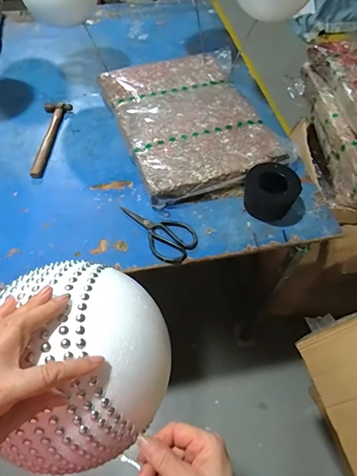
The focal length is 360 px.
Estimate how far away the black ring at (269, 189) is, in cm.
79.5
